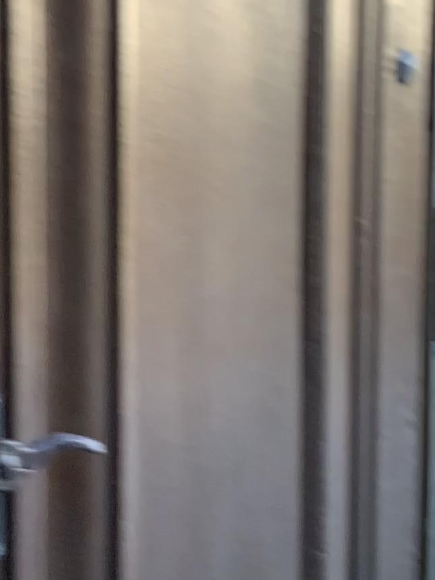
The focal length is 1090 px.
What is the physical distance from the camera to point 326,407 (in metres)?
1.87

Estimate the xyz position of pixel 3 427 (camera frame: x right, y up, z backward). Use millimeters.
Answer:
(-265, -170, -1353)

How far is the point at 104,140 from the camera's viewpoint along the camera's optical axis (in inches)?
54.9

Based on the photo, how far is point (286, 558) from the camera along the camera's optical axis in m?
1.85

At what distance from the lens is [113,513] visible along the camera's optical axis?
1.50 meters

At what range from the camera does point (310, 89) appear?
1.73 m

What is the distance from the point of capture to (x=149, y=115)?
146cm

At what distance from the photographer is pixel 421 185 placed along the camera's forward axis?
79.8 inches

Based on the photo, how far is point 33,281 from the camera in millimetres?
1366

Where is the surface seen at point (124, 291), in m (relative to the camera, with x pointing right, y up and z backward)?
(-0.12, 0.00, -1.45)

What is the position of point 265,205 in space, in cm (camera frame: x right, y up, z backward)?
(7, 13, -170)

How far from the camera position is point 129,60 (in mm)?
1400
